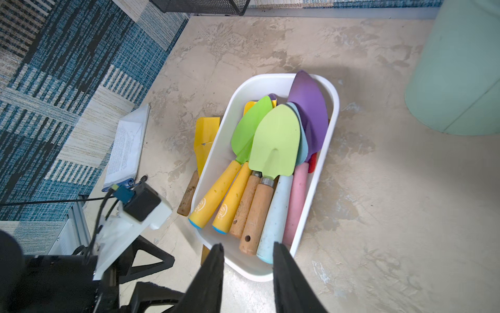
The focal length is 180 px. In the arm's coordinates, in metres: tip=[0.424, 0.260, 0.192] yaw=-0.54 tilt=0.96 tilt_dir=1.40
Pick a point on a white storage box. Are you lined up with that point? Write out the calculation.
White storage box: at (255, 274)
Where the gripper would land if it went straight down: (295, 246)
Gap right in the image ~ -0.048 m
Gap up in the image ~ -0.029 m
Image right, in the arm's axes = (cos(yaw), sin(yaw)) = (cos(-0.54), sin(-0.54)) = (0.858, -0.514)
Image up, in the arm's axes = (-sin(yaw), cos(yaw)) = (0.514, 0.858)
Move = gap right * image right + gap up * image up = -0.048 * (0.858, -0.514) + (-0.029) * (0.514, 0.858) = (-0.056, 0.000) m
New position = tip + move = (0.424, 0.260) + (-0.056, 0.000) = (0.368, 0.260) m
Length of the move = sqrt((-0.056)**2 + 0.000**2) = 0.056 m
Lined up (within 0.02 m)? 0.056 >= 0.02, so no
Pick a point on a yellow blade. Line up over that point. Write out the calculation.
Yellow blade: at (207, 130)
Where the gripper would land if it went straight down: (295, 246)
Gap right in the image ~ -0.174 m
Gap up in the image ~ 0.197 m
Image right, in the arm's axes = (cos(yaw), sin(yaw)) = (cos(-0.54), sin(-0.54)) = (0.858, -0.514)
Image up, in the arm's axes = (-sin(yaw), cos(yaw)) = (0.514, 0.858)
Move = gap right * image right + gap up * image up = -0.174 * (0.858, -0.514) + 0.197 * (0.514, 0.858) = (-0.048, 0.258) m
New position = tip + move = (0.424, 0.260) + (-0.048, 0.258) = (0.376, 0.518) m
Length of the move = sqrt((-0.048)**2 + 0.258**2) = 0.262 m
Already lined up (within 0.02 m)? 0.262 >= 0.02, so no
